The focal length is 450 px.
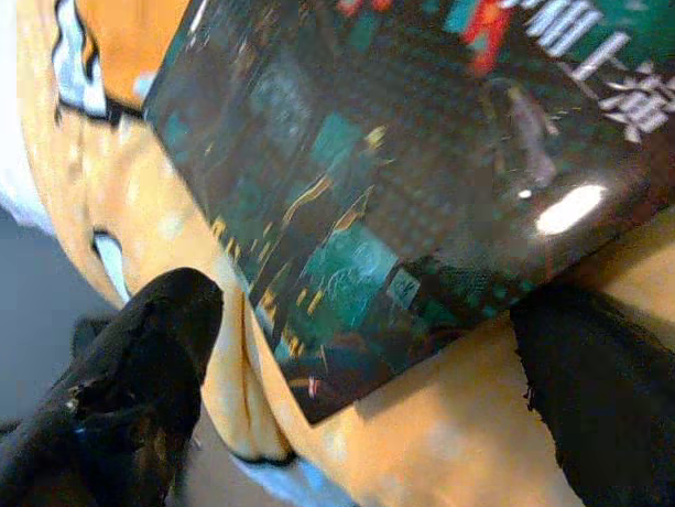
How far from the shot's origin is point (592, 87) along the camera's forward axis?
0.235ft

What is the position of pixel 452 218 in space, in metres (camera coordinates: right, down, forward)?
(0.023, -0.007, 0.092)

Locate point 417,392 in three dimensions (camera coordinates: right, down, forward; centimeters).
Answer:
(2.0, 3.6, 11.4)

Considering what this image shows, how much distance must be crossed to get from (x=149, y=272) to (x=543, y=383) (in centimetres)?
16.8

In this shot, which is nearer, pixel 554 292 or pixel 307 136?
pixel 554 292

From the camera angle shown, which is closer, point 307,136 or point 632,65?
point 632,65

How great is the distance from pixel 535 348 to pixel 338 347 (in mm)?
49

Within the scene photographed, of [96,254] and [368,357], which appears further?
[96,254]

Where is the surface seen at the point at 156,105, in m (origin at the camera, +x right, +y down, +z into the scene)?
(-0.071, -0.058, 0.174)

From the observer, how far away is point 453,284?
9.3 cm

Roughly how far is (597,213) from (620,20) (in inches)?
1.16

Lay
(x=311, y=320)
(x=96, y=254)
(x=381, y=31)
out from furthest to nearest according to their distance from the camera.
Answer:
1. (x=96, y=254)
2. (x=311, y=320)
3. (x=381, y=31)

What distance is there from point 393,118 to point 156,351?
69 millimetres

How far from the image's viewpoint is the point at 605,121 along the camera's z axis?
2.80 inches

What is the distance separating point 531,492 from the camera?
99mm

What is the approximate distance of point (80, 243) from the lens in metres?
0.27

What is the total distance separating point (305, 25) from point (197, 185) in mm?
69

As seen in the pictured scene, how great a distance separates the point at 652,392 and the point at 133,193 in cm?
20.4

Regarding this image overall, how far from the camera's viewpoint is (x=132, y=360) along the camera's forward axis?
6.5 centimetres

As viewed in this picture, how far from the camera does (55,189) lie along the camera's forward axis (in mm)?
292

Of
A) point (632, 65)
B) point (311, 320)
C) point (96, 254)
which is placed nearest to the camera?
point (632, 65)

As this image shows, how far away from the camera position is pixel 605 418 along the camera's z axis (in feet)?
0.23

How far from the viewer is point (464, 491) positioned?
110 mm
